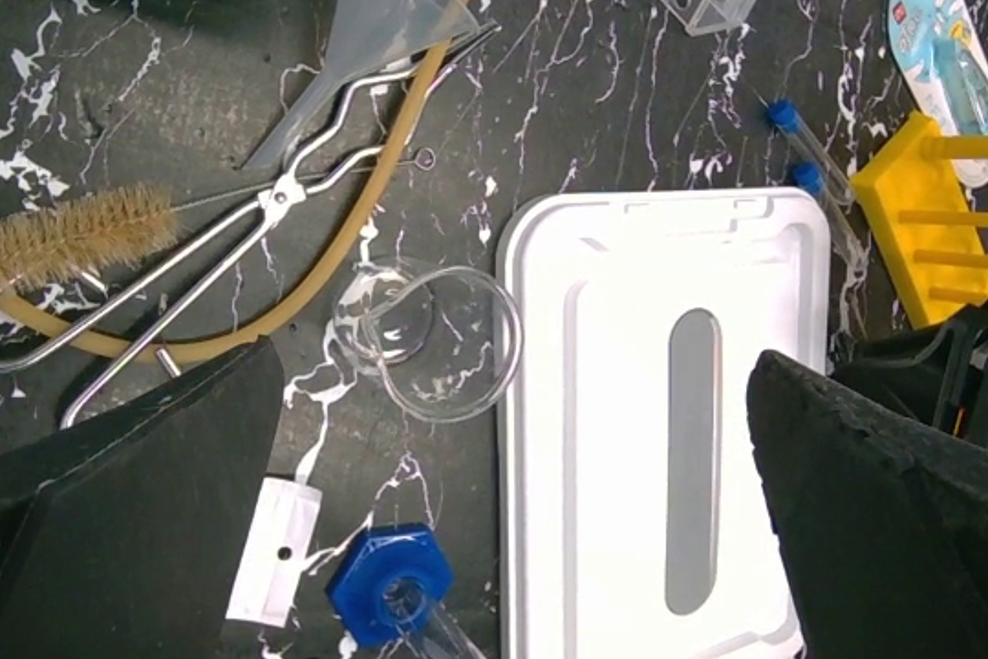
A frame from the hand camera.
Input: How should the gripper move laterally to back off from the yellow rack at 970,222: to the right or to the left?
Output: Left
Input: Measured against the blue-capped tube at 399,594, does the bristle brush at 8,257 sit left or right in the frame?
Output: Left
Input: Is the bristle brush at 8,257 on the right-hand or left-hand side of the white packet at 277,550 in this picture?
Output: Left
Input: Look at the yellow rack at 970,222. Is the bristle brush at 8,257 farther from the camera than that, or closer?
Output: Closer
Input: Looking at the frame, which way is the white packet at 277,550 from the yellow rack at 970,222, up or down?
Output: Down
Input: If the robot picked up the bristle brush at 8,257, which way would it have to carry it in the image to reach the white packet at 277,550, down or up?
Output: Down
